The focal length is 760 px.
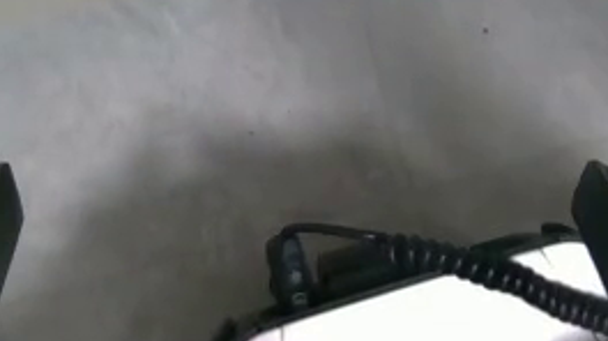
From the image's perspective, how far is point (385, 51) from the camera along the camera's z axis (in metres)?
0.741

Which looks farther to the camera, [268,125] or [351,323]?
[268,125]

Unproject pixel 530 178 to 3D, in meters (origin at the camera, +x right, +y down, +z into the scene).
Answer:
(0.223, 0.009, 0.763)

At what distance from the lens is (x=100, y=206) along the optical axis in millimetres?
689

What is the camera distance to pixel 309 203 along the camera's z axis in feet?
2.378

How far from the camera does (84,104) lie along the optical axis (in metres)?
0.688

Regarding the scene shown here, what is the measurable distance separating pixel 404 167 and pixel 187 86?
223 mm

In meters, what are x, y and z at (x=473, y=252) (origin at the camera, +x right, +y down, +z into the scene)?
(0.106, 0.052, 0.482)

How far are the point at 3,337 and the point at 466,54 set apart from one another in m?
0.520

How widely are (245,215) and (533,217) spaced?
28.8 centimetres

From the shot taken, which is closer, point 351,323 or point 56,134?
point 351,323

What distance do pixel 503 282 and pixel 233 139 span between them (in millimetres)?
321

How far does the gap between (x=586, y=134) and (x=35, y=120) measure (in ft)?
1.762

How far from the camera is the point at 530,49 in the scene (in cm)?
76.6

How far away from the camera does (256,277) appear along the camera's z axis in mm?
714

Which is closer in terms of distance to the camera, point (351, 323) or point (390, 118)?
point (351, 323)

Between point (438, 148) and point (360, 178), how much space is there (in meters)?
0.083

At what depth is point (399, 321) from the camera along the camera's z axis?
1.559ft

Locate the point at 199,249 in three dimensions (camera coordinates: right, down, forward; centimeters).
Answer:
(-10.1, 7.6, 70.5)

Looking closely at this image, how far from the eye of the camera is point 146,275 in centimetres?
69.6

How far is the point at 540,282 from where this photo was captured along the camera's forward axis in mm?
480
